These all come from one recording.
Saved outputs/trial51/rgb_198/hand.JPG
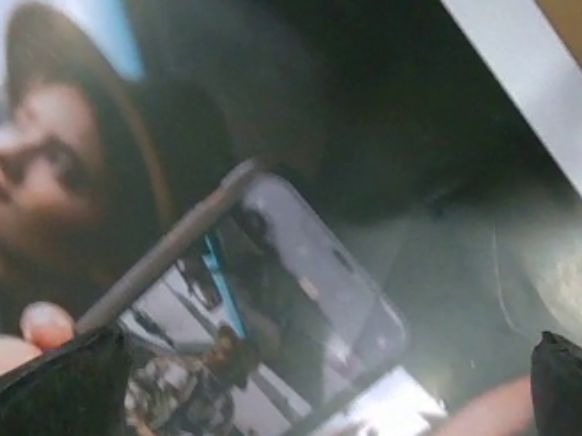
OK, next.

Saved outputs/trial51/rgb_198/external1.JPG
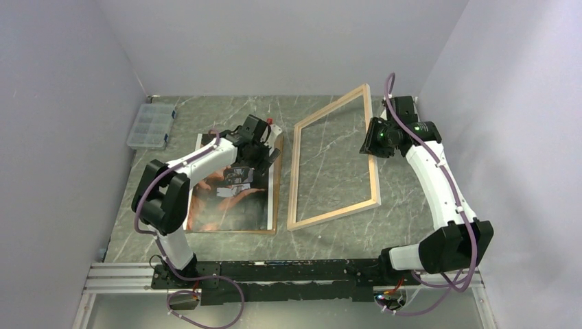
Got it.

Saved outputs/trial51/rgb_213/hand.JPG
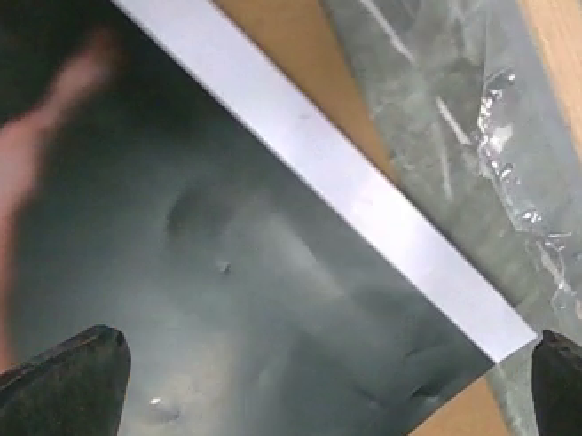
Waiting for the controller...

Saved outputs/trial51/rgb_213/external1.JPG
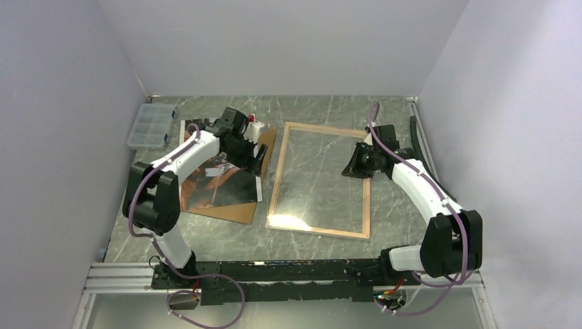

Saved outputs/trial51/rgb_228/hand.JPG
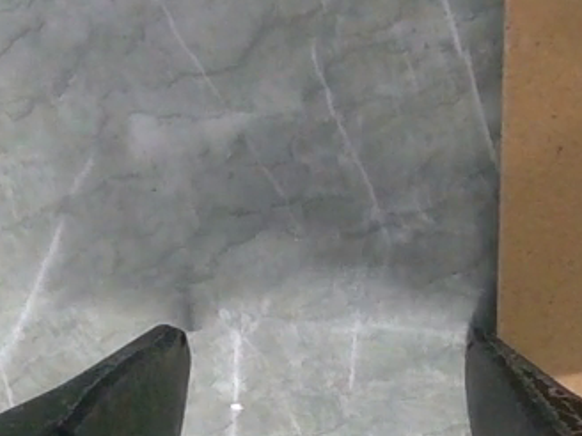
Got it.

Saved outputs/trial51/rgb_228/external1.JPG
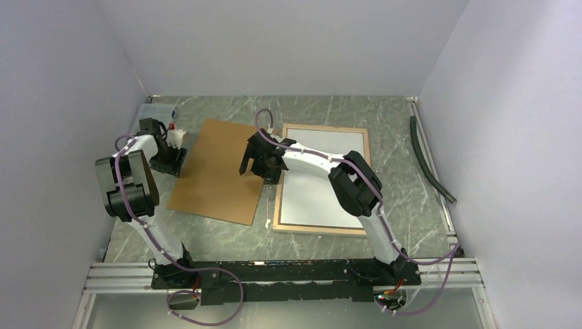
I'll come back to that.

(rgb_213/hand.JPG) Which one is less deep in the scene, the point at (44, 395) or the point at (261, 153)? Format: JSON {"result": "point at (44, 395)"}
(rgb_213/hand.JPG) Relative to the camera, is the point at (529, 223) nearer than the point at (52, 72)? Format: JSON {"result": false}
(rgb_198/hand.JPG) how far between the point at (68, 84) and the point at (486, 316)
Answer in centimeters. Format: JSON {"result_cm": 12.8}
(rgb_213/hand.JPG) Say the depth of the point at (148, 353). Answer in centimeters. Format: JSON {"result_cm": 23.0}
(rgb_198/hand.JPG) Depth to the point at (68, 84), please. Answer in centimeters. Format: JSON {"result_cm": 20.8}
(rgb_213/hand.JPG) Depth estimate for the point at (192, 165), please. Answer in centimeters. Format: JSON {"result_cm": 21.1}
